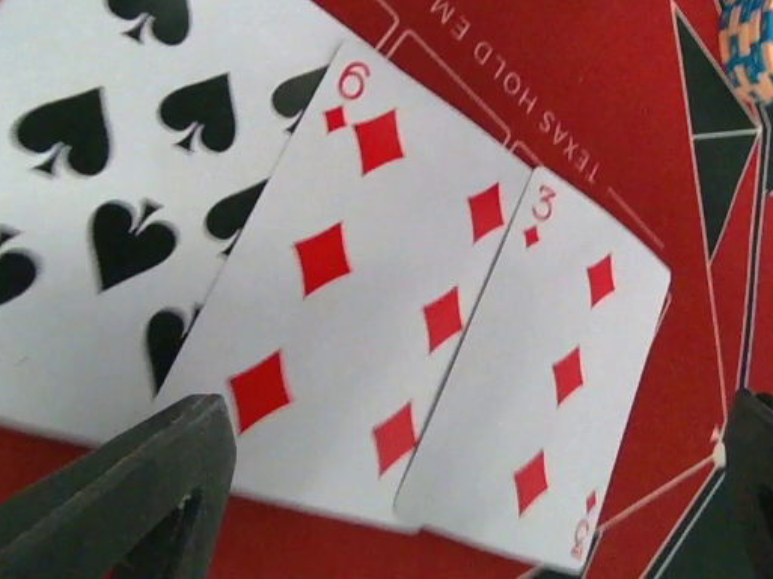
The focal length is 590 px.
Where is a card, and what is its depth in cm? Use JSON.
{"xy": [513, 462], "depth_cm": 13.8}
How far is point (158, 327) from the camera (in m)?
0.097
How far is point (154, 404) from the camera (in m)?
0.096
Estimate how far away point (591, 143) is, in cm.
15.9
